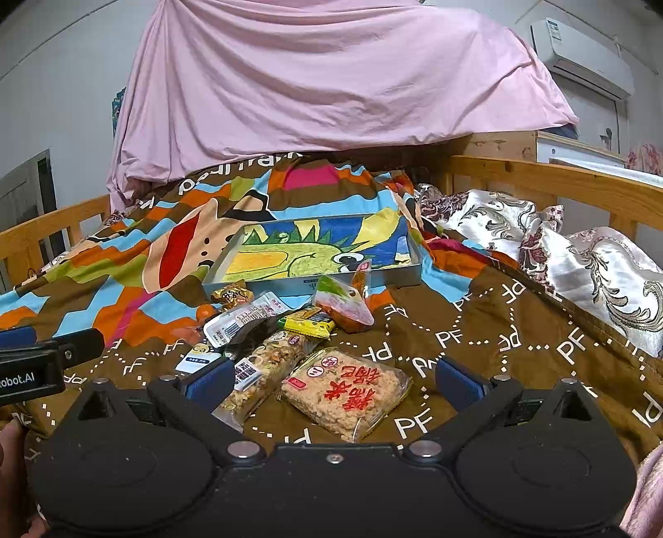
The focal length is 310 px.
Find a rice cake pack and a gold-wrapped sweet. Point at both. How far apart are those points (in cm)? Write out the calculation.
Rice cake pack: pixel (346, 391), depth ≈ 24.5 cm
Gold-wrapped sweet: pixel (232, 295), depth ≈ 40.4 cm
Gap across the image ≈ 16.6 cm
Depth gap = 40.4 − 24.5 = 15.9 cm
Straight-line distance = √(gap across the image² + depth gap²) = √(16.6² + 15.9²) = 23.0 cm
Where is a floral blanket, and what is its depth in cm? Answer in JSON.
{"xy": [580, 265], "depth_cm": 27.3}
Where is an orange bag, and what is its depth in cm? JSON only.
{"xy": [348, 308], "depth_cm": 34.4}
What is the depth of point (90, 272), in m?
0.442
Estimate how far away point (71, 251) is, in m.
0.514
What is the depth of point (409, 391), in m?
0.247
